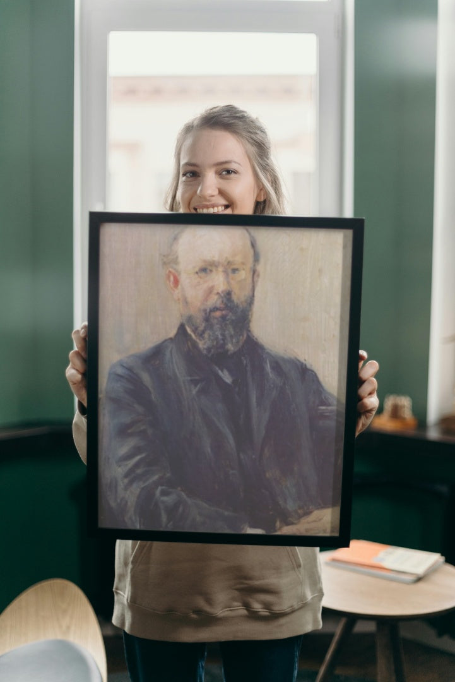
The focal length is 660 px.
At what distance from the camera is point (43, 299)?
8.50 feet

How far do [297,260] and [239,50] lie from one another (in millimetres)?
1972

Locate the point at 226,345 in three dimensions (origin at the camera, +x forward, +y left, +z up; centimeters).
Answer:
(99, 0, -1)

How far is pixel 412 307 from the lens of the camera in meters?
2.65

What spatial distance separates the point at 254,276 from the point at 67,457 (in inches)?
71.7

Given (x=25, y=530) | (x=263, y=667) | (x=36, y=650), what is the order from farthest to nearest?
(x=25, y=530)
(x=263, y=667)
(x=36, y=650)

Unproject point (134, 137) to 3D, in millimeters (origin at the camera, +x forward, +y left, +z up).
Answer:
(2703, 380, 834)

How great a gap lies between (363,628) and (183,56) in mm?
2398

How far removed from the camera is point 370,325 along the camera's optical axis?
2674mm

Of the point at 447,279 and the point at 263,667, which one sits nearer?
the point at 263,667

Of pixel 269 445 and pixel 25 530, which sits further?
pixel 25 530

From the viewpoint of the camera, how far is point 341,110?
2.66 m

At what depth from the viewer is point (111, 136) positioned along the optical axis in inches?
106

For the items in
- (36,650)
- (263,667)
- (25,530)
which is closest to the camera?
(36,650)

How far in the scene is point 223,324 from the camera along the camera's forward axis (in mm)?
985

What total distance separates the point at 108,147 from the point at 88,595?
1792 mm

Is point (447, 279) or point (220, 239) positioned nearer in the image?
point (220, 239)

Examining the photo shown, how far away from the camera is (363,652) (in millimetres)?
2557

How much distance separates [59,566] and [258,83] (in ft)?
6.83

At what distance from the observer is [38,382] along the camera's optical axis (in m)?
2.63

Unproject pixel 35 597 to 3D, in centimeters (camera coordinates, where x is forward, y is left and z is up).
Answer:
(101, 29, -39)

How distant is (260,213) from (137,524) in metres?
0.60

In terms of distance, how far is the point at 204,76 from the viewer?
265 centimetres
